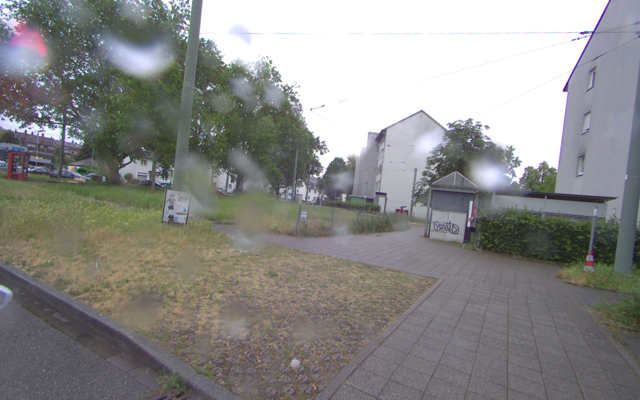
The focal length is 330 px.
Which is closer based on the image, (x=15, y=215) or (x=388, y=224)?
(x=15, y=215)

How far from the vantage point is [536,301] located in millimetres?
6050

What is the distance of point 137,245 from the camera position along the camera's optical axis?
6899 millimetres

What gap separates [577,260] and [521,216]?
2.14m

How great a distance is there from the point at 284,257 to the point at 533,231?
928cm

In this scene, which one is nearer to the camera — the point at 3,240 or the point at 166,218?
the point at 3,240

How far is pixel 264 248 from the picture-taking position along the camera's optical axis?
8445mm

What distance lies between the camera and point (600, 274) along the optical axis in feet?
26.3

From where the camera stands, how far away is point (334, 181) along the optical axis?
7615 centimetres

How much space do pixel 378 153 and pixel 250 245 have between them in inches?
2259

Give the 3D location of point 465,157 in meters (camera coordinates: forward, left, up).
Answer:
(37.40, -16.40, 5.64)

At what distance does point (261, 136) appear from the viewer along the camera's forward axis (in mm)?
32023

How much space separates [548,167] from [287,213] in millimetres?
70598

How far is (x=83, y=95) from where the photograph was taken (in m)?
27.0

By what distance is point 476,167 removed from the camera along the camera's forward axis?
3788cm

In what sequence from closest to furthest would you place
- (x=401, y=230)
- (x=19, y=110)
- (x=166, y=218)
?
(x=166, y=218)
(x=401, y=230)
(x=19, y=110)

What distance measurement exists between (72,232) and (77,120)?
31.9 metres

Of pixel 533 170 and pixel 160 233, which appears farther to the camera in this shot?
pixel 533 170

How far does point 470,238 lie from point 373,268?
9.97 metres

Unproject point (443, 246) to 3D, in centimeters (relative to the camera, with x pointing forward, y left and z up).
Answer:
(1284, -475, -141)

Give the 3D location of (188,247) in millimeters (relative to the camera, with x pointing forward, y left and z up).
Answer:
(7483, 3036, -845)

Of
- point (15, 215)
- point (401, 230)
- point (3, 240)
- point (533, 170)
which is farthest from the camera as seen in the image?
point (533, 170)

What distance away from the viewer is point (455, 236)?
15.5 m
